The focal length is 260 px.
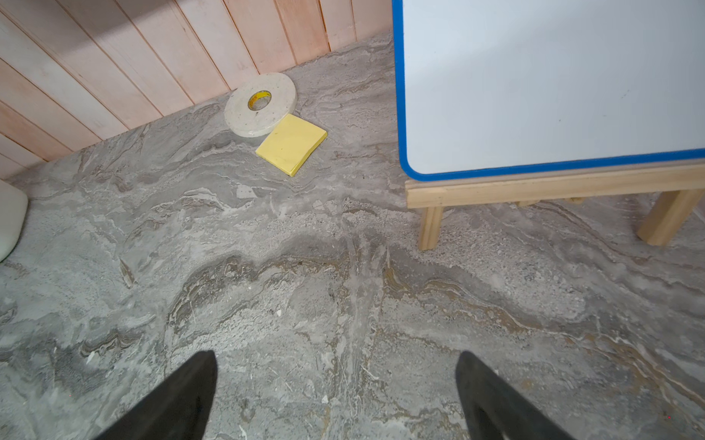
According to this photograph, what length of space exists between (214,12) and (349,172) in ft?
1.070

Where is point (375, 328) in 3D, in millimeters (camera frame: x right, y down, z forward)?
(21, 97, 247)

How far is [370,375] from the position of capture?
23.2 cm

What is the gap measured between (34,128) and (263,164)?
0.502 metres

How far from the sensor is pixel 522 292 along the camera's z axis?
239 mm

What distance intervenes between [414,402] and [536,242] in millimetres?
176

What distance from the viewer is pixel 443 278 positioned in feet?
0.837

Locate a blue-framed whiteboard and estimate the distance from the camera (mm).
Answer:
[558,72], 155 mm

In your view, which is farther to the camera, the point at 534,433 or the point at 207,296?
the point at 207,296

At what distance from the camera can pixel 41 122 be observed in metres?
0.444

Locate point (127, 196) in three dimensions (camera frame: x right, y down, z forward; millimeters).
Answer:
(-371, -37, 395)

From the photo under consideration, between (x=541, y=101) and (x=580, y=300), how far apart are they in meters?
0.165

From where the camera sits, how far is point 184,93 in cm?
45.8

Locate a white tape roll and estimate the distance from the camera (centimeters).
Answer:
(260, 104), 42.2 centimeters

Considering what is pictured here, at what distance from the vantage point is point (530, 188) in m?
0.183

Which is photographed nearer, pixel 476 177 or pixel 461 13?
pixel 461 13

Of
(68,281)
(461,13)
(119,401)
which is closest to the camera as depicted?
(461,13)

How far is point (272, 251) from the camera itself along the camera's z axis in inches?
11.83

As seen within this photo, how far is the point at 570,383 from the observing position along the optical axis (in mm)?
208
